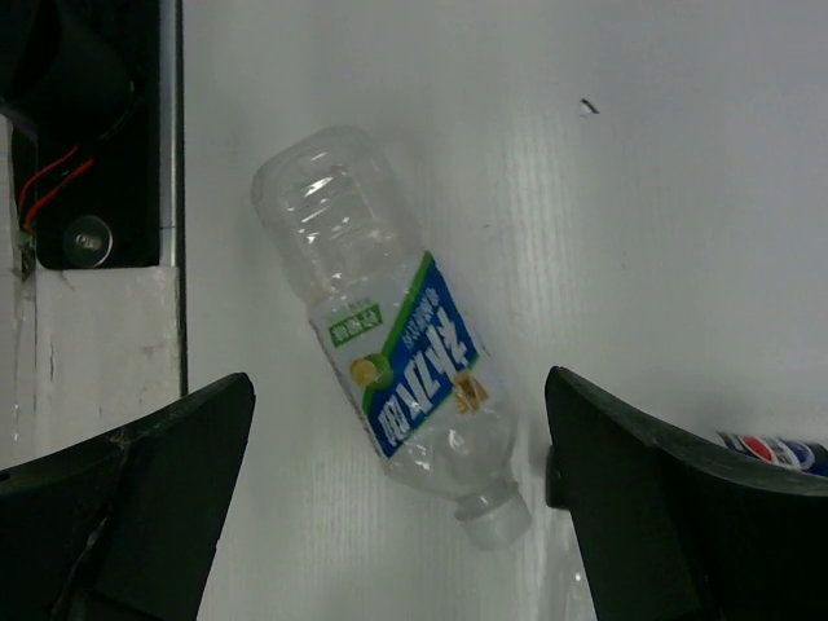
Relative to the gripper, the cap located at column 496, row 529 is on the right.
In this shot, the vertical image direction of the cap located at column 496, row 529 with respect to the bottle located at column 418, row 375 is down.
